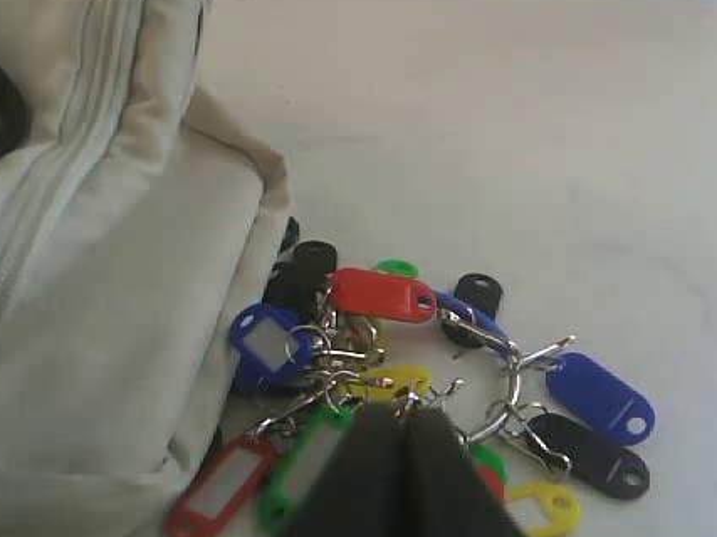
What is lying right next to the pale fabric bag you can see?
a pile of colourful key tags
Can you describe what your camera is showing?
A bunch of red, green, blue, yellow and black key tags with metal clips and rings lies on a pale surface beside a light-coloured fabric bag with a zip, with a dark blurry shape in the foreground.
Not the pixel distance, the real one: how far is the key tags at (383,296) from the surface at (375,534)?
26.6 cm
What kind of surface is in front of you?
a plain, whitish flat surface
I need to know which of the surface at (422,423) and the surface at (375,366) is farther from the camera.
The surface at (375,366)
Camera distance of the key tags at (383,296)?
34.9 cm
